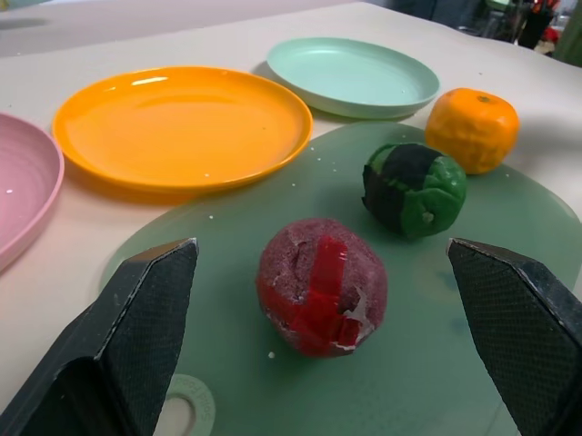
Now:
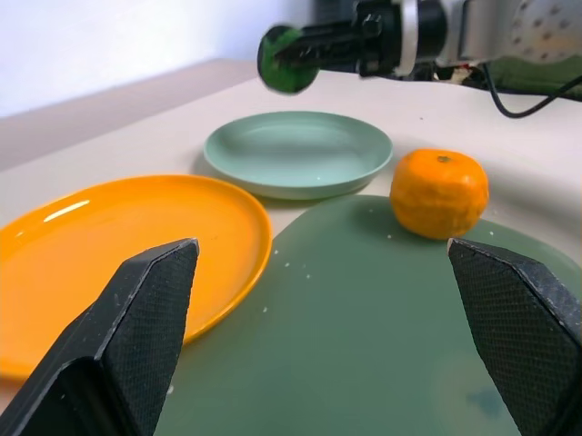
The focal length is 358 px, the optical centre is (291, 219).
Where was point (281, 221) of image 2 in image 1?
[322, 128]
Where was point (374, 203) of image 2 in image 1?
[408, 131]
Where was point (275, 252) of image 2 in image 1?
[312, 148]
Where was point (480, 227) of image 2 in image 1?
[499, 170]
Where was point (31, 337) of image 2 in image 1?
[113, 163]
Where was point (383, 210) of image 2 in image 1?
[415, 138]
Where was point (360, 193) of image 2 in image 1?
[401, 122]
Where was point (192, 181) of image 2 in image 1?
[252, 79]
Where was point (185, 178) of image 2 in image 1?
[247, 76]
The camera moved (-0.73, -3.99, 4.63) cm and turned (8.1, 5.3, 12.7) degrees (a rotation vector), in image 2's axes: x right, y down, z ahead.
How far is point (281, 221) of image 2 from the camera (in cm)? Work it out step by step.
Same point in image 1: (322, 128)
Lens distortion: small
Without the rotation = (322, 128) rotated by (-8.1, -5.3, -12.7) degrees = (274, 179)
Shift in y = 179 − 221 = -42 px
Pixels from centre = 179 − 219 = -40 px
Depth = (focal length × move down − pixels from centre × move ahead) / shift = (358 × (-3.99) − (-40) × 4.63) / (-42) = (-1428.42 − (-185.2)) / (-42) = -1243.22 / (-42) = 29.6 cm
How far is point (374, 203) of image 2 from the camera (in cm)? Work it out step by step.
Same point in image 1: (408, 131)
Lens distortion: small
Without the rotation = (408, 131) rotated by (-8.1, -5.3, -12.7) degrees = (354, 166)
Shift in y = 166 − 203 = -37 px
Pixels from centre = 166 − 219 = -53 px
Depth = (focal length × move down − pixels from centre × move ahead) / shift = (358 × (-3.99) − (-53) × 4.63) / (-37) = (-1428.42 − (-245.39)) / (-37) = -1183.03 / (-37) = 32.0 cm
